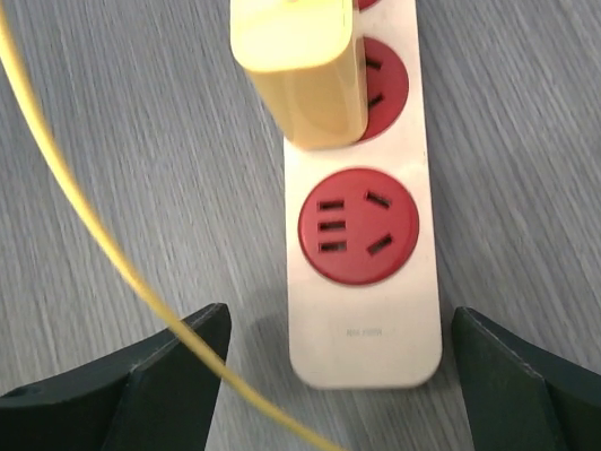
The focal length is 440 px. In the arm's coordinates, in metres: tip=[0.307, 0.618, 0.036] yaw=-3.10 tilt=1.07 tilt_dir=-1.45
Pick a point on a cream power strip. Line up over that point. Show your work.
Cream power strip: at (364, 320)
Spot straight below the gripper: (339, 317)
Gap right in the picture ≈ 0.011 m
Gap up in the picture ≈ -0.002 m
Picture right, in the arm's axes = (cos(yaw), sin(yaw)) = (cos(-3.10), sin(-3.10)) = (-0.999, -0.042)
Picture up, in the arm's axes = (-sin(yaw), cos(yaw)) = (0.042, -0.999)
Move = gap right × picture right + gap up × picture up = 0.011 × (-0.999, -0.042) + (-0.002) × (0.042, -0.999) = (-0.011, 0.002) m
Target = tip + move = (0.307, 0.618) + (-0.011, 0.002) = (0.296, 0.620) m
Distance to move = √((-0.011)² + 0.002²) = 0.011 m
Already lined up (within 0.02 m)? 0.011 < 0.02, so yes
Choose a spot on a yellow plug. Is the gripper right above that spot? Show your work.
Yellow plug: at (296, 43)
Spot straight below the gripper: (339, 317)
Gap right in the picture ≈ 0.002 m
Gap up in the picture ≈ 0.052 m
Picture right, in the arm's axes = (cos(yaw), sin(yaw)) = (cos(-3.10), sin(-3.10)) = (-0.999, -0.042)
Picture up, in the arm's axes = (-sin(yaw), cos(yaw)) = (0.042, -0.999)
Move = gap right × picture right + gap up × picture up = 0.002 × (-0.999, -0.042) + 0.052 × (0.042, -0.999) = (0.000, -0.052) m
Target = tip + move = (0.307, 0.618) + (0.000, -0.052) = (0.307, 0.566) m
Distance to move = √(0.000² + (-0.052)²) = 0.052 m
Lined up (within 0.02 m)? 0.052 ≥ 0.02, so no
